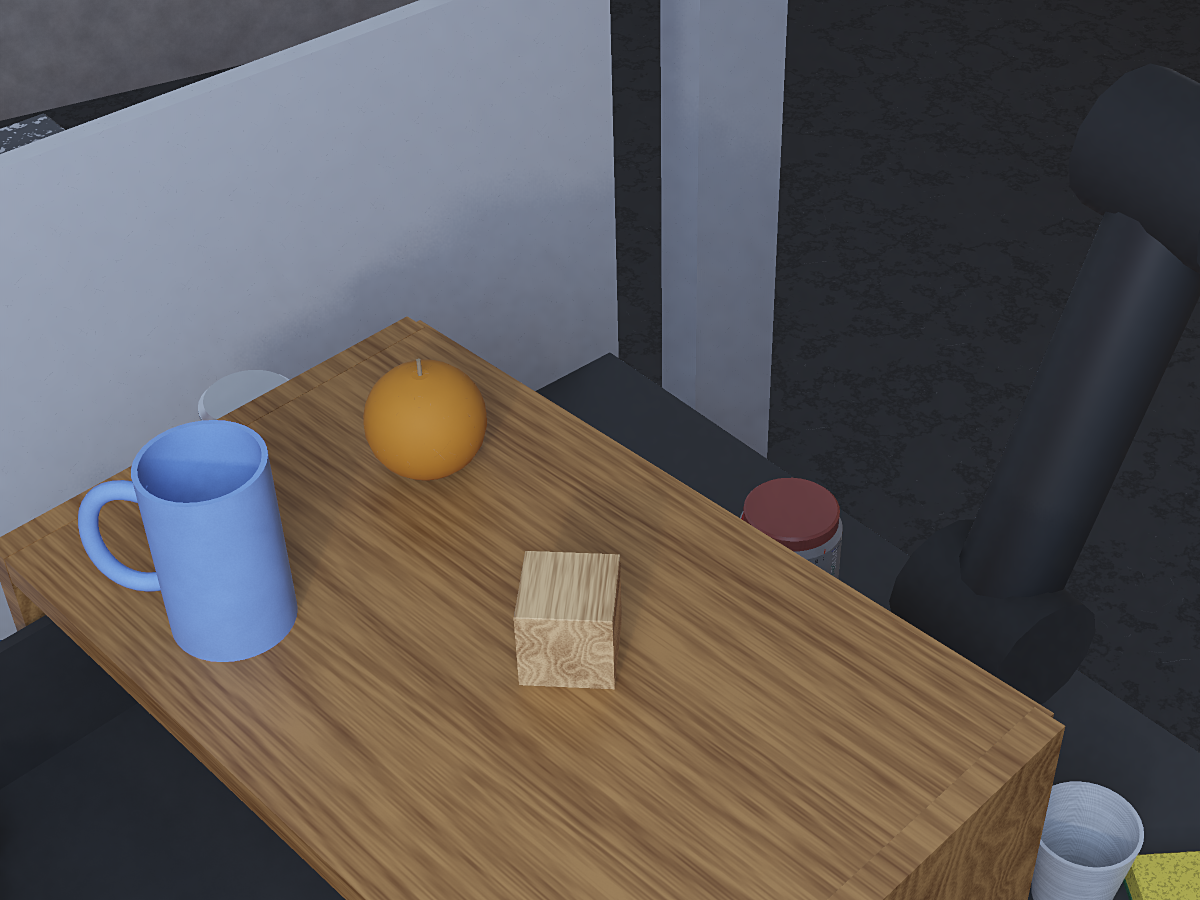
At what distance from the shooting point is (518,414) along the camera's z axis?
1.04m

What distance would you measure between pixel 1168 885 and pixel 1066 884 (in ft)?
0.28

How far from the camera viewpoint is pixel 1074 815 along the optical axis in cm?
127.1

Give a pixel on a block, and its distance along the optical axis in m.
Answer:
(568, 619), 0.835 m

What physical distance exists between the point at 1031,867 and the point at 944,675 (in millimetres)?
124

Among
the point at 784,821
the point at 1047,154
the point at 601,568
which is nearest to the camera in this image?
the point at 784,821

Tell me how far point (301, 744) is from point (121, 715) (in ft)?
0.81

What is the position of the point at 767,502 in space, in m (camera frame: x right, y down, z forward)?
(0.137, 0.043, 1.409)

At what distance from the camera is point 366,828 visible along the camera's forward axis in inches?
31.55

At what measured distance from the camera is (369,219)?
1512mm

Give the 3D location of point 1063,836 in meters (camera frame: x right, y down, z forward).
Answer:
(0.344, 0.287, 1.281)

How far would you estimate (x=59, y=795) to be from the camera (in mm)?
995

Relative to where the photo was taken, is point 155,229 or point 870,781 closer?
point 870,781

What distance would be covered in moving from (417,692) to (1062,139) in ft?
11.00

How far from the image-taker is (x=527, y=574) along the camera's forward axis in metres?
0.86

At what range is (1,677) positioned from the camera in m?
0.96

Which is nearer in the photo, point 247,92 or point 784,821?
point 784,821

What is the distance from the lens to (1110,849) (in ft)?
4.15
